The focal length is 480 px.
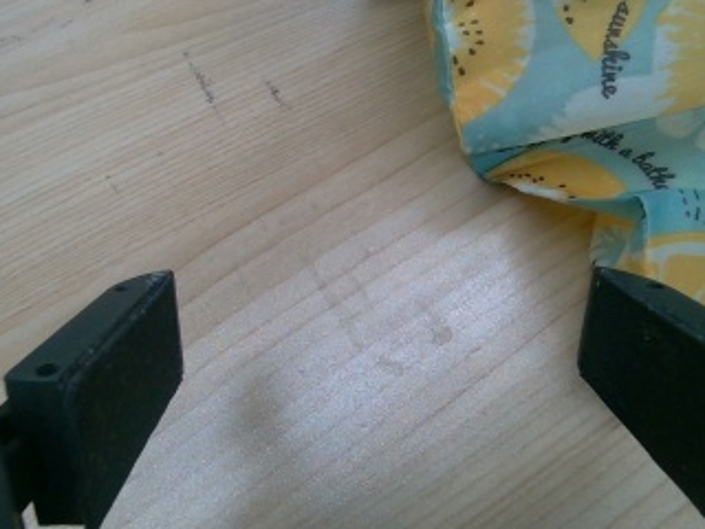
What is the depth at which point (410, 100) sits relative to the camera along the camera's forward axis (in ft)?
0.536

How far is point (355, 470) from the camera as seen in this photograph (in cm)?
11.8

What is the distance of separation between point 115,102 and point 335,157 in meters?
0.087

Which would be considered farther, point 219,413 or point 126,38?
point 126,38

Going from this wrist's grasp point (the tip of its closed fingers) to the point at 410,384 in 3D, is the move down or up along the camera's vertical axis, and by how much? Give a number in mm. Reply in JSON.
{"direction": "down", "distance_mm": 24}

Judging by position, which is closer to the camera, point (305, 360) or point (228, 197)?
point (305, 360)

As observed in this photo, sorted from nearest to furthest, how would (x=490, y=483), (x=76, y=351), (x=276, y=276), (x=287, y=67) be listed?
(x=76, y=351)
(x=490, y=483)
(x=276, y=276)
(x=287, y=67)

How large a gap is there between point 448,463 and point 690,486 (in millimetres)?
53

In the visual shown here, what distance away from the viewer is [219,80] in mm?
173

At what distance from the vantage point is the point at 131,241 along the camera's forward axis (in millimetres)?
148

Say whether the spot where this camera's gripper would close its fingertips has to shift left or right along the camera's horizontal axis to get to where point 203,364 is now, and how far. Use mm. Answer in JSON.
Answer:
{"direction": "left", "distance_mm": 46}

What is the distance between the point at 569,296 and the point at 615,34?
6.5 centimetres

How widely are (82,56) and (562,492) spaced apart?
0.218 m

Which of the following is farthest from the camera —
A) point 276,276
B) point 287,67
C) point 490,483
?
point 287,67

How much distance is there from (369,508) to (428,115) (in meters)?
0.119

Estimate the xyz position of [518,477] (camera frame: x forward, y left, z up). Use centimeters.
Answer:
(11.5, -3.9, -5.1)

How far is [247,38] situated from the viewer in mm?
180

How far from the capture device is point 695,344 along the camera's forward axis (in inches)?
2.79

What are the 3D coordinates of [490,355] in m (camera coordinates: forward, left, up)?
(0.127, -0.036, -0.024)

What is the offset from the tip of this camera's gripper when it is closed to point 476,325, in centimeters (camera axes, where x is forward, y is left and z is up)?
(1.7, -2.9, -0.9)

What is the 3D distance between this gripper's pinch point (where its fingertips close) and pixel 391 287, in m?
0.024

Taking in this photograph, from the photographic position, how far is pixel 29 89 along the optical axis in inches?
6.99

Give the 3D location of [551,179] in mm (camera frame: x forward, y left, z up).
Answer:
(130, -53, 23)

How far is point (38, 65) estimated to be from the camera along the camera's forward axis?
0.599 ft

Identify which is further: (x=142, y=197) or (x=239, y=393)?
(x=142, y=197)

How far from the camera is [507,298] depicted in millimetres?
133

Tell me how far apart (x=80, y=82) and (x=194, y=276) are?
3.90 inches
